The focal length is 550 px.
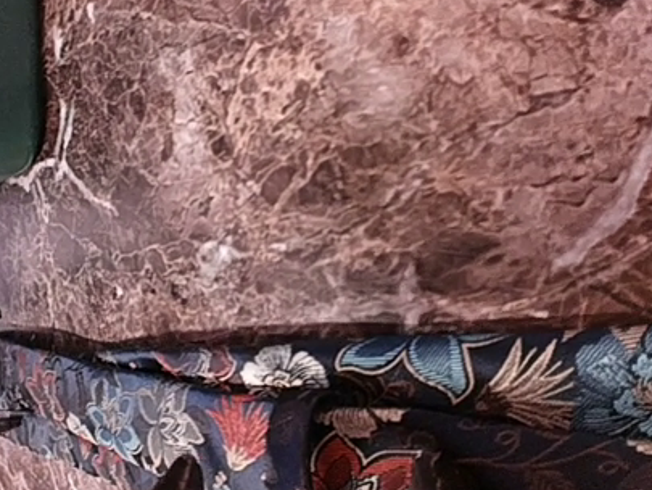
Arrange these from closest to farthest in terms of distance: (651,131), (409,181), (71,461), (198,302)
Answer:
(651,131), (409,181), (198,302), (71,461)

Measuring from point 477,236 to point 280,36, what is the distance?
0.195 ft

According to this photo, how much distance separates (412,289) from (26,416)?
229 millimetres

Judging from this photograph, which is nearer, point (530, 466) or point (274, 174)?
point (530, 466)

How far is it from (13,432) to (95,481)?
9.2 cm

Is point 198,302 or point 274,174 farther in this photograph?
point 198,302

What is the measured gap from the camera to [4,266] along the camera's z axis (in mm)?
265

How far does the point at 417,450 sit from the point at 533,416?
0.073 ft

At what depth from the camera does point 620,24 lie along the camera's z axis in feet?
0.224

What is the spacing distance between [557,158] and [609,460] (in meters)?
0.047

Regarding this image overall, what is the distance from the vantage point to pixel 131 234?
0.536 feet

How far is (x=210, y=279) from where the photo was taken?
13.9cm

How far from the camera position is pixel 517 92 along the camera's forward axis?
81mm

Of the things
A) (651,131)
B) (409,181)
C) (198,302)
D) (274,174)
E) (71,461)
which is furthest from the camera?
(71,461)

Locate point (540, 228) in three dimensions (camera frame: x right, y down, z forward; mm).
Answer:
(34, -2, 83)

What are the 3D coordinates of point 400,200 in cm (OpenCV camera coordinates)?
(1.3, -0.8, 9.9)

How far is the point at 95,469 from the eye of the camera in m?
0.198

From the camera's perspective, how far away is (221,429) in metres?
0.123

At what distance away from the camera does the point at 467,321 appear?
0.094m

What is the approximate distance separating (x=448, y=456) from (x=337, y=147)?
6.2 centimetres

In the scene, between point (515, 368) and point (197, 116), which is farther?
point (197, 116)

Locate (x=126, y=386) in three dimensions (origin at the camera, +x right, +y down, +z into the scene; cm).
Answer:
(-6.1, 4.4, 15.9)

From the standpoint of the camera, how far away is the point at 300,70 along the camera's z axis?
109 millimetres
